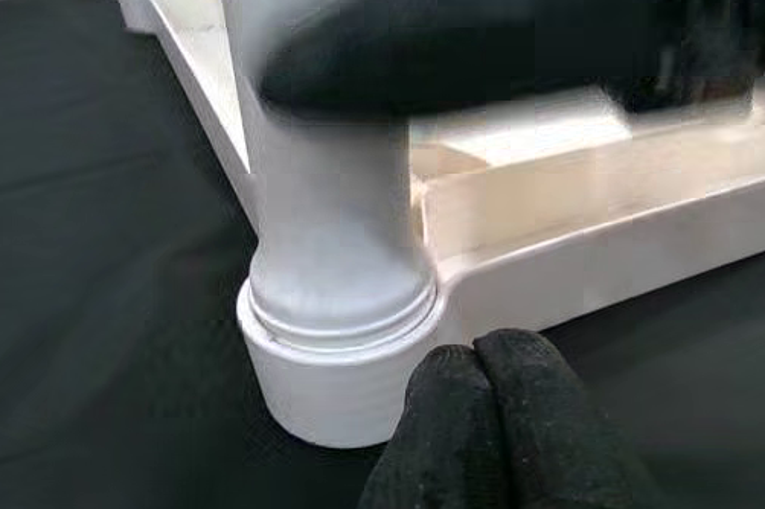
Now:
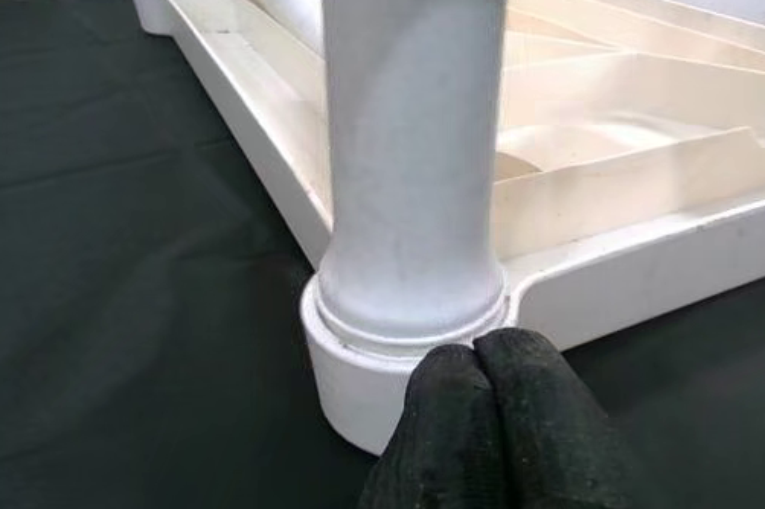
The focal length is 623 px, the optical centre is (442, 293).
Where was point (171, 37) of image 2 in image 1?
[155, 36]
